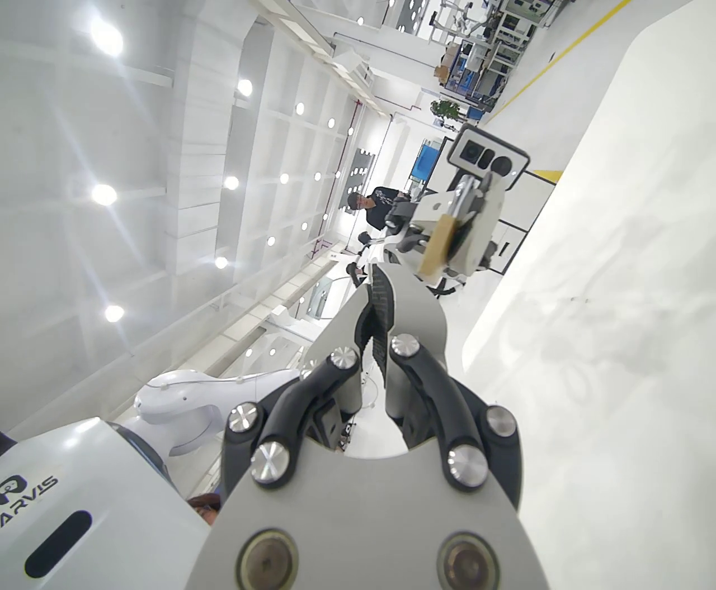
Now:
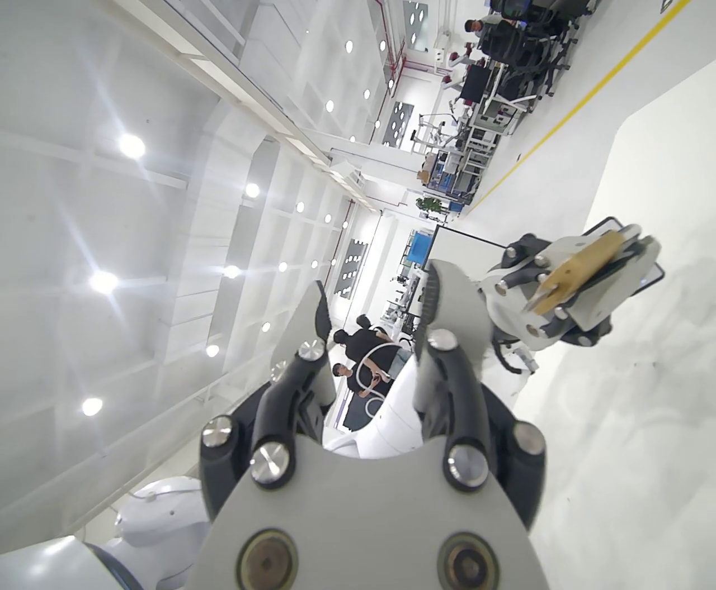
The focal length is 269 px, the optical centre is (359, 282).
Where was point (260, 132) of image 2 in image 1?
[250, 12]
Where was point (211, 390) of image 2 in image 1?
[224, 299]
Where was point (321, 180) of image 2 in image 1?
[323, 74]
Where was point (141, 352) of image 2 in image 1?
[152, 263]
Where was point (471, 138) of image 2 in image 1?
[501, 27]
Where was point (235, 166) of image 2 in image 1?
[223, 58]
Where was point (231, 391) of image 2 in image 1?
[243, 300]
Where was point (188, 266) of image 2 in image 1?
[184, 177]
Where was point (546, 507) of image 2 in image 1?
hidden
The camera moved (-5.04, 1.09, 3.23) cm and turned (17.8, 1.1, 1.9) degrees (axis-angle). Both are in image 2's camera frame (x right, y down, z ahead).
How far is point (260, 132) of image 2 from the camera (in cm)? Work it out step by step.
In image 1: (250, 12)
Lens distortion: too large to triangulate
Depth ≈ 358.8 cm
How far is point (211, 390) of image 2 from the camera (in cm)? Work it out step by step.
In image 1: (224, 299)
Lens distortion: small
With the camera's turn undone = (224, 299) rotated by (-17.8, -1.1, -1.9) degrees = (209, 393)
Disparity in y = 393 − 390 = 3 px, too small to triangulate
Depth ≈ 426.0 cm
